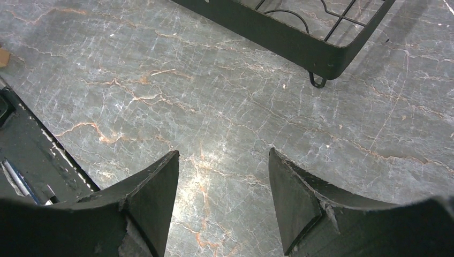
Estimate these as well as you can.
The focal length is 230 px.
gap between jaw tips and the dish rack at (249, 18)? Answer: 14.4 cm away.
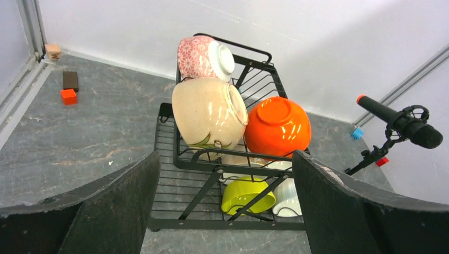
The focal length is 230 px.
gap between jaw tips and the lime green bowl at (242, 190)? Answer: 31.1 cm away.
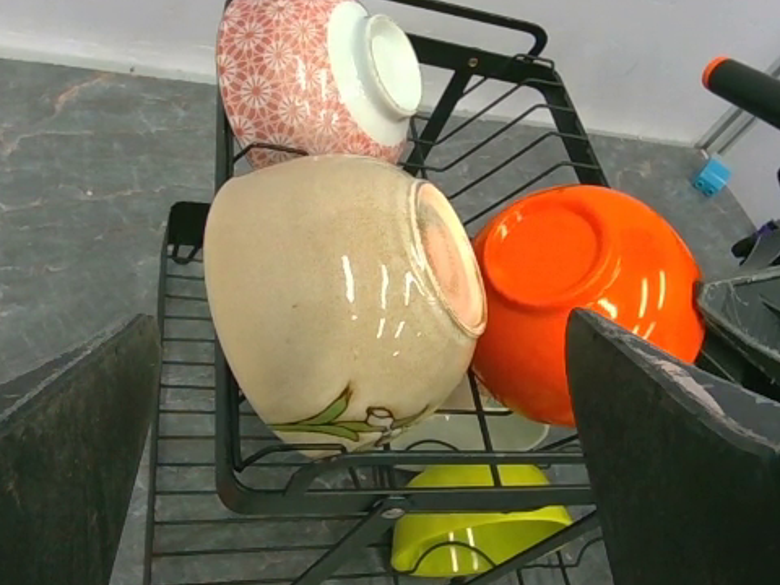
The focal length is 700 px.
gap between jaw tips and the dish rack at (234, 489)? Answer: 9.8 cm away.
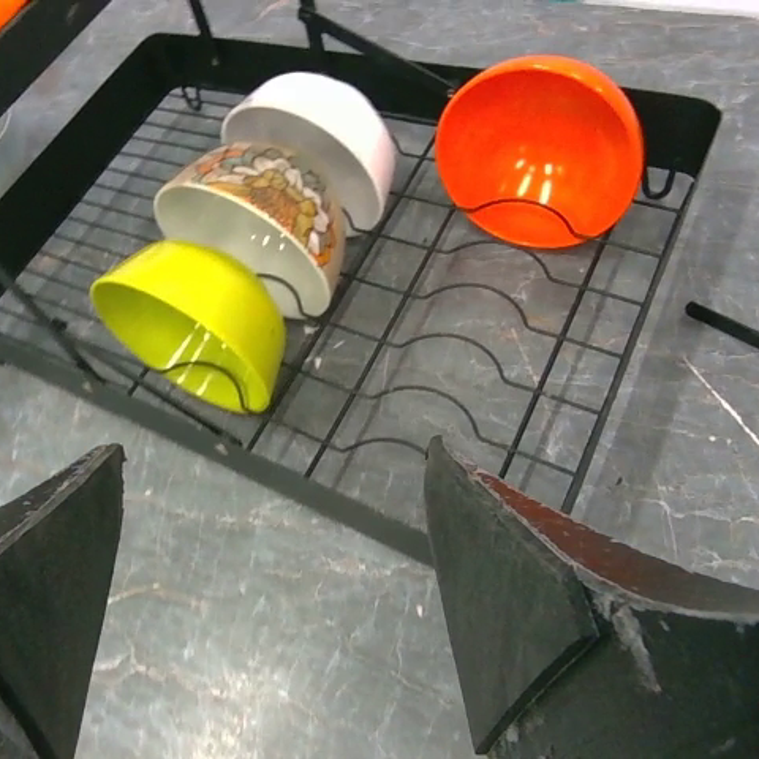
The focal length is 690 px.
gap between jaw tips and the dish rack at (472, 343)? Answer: 27.9 cm away.
